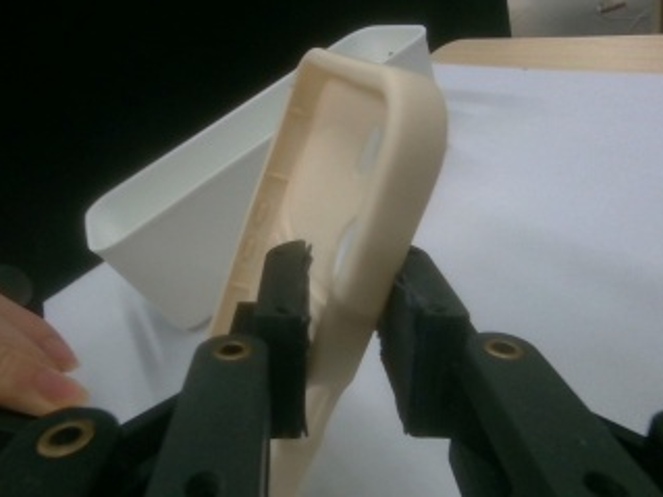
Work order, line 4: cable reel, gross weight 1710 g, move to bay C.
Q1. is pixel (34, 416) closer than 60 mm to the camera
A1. Nope.

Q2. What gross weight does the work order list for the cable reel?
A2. 1710 g

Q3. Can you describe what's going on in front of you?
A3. I'm gripping a cream-coloured phone case between my two dark jaws, over a white surface. A long white container sits behind it, and someone's fingertips are visible at the left edge. The background beyond the container is mostly dark.

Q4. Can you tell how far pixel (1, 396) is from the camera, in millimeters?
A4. 127

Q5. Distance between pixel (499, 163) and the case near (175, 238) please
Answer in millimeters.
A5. 236

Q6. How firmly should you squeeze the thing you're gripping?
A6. Gently, so its thin sides don't bend

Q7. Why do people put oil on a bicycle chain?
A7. Oil cuts friction and helps stop the chain from rusting.

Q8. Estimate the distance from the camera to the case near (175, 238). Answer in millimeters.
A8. 285

